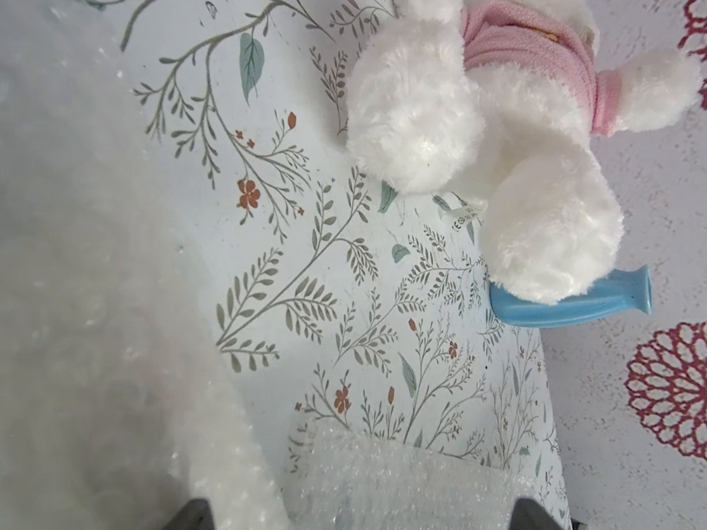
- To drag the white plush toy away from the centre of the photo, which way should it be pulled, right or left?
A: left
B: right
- B: right
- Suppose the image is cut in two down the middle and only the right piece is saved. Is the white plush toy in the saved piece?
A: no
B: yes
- B: yes
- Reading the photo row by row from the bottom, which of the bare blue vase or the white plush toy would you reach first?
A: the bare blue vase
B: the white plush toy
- A: the bare blue vase
